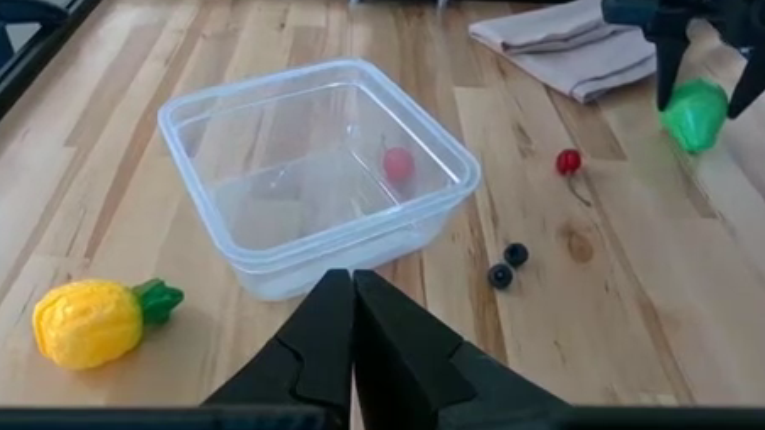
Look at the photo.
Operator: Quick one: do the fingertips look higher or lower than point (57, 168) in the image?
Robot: Lower
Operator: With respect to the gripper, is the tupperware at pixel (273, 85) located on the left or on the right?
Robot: Left
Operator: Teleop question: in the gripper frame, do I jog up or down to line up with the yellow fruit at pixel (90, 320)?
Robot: Down
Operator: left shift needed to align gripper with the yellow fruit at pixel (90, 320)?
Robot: Yes
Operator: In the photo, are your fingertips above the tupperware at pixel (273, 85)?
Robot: No
